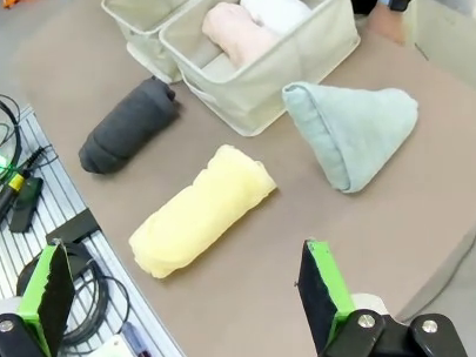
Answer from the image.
What horizontal direction, left or right, takes the light blue cone towel @ (355, 129) to the yellow roll in this picture?
Left.
With the gripper camera view in mind, would the yellow roll be narrower than 0.03 metres?
No.
